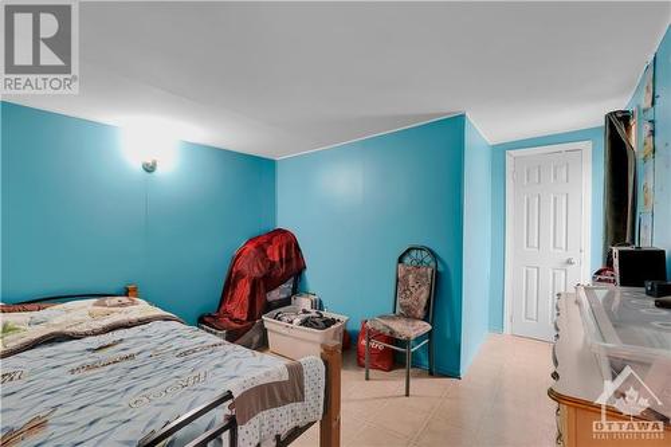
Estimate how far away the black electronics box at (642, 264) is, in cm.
161.4
